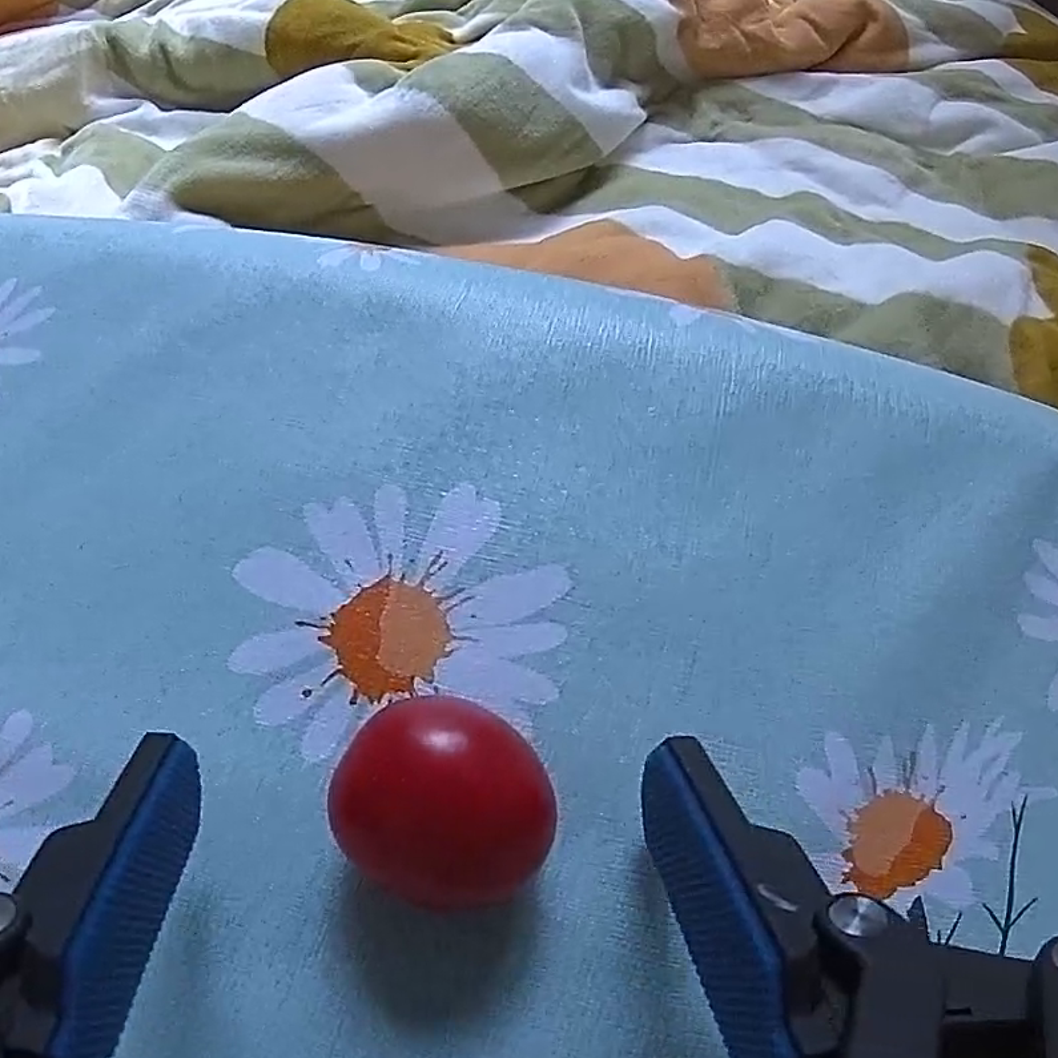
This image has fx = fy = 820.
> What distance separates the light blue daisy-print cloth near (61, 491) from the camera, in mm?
170 mm
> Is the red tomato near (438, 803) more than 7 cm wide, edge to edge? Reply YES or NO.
NO
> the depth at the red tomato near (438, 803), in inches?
4.2 in
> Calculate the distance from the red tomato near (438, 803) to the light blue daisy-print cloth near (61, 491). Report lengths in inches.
4.4 in
